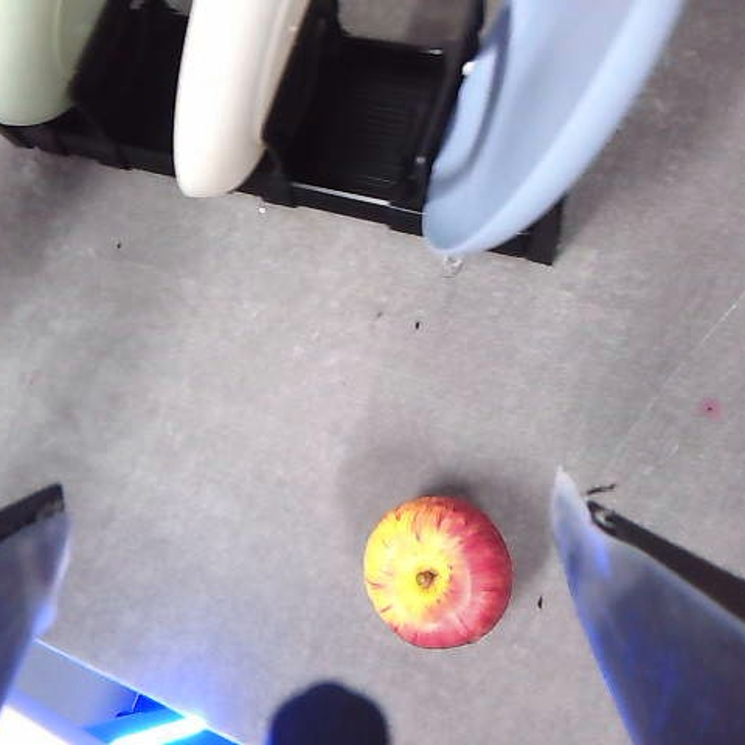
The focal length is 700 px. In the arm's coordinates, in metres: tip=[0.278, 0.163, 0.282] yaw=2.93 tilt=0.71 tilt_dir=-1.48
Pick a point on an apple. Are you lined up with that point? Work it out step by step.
Apple: at (438, 565)
Going straight down, the gripper lands at: (437, 561)
Gap right in the picture ≈ 0.006 m
Gap up in the picture ≈ -0.004 m
Picture right, in the arm's axes = (cos(yaw), sin(yaw)) = (cos(2.93), sin(2.93)) = (-0.978, 0.210)
Picture up, in the arm's axes = (-sin(yaw), cos(yaw)) = (-0.210, -0.978)
Move = gap right × picture right + gap up × picture up = 0.006 × (-0.978, 0.210) + (-0.004) × (-0.210, -0.978) = (-0.005, 0.005) m
Goal = tip + move = (0.278, 0.163) + (-0.005, 0.005) = (0.273, 0.168) m
Length of the move = √((-0.005)² + 0.005²) = 0.007 m
Lined up (within 0.02 m)? 0.007 < 0.02, so yes
